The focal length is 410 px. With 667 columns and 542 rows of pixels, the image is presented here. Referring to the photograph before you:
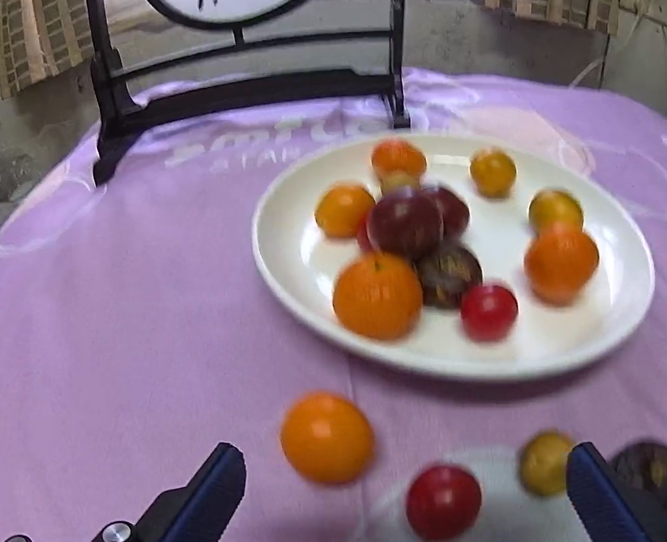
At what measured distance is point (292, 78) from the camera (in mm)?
433

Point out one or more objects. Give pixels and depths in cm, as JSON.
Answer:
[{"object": "white plate", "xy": [303, 244], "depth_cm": 26.9}, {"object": "red tomato", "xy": [488, 311], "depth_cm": 18.6}, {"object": "small yellow fruit", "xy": [544, 463], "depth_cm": 13.4}]

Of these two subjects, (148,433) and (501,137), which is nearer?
(148,433)

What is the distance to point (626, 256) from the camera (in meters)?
0.219

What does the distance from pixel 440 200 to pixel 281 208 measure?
10.5 cm

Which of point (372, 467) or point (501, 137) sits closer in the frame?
point (372, 467)

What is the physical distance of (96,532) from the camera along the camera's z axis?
0.474 ft

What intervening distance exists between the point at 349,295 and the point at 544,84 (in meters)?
1.107

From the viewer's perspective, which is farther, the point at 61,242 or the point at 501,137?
the point at 501,137

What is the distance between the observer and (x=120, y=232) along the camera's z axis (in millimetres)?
318

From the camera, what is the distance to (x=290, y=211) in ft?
0.917

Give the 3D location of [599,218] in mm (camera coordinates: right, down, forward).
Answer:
(192, -46, 257)

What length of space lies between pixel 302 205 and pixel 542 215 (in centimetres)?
16.6

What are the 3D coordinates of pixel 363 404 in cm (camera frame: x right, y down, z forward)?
(1.4, 6.3, 18.6)

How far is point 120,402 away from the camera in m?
0.199

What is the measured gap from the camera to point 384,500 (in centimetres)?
15.1

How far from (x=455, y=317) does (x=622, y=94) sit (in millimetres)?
1193

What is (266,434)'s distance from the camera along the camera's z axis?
0.181m
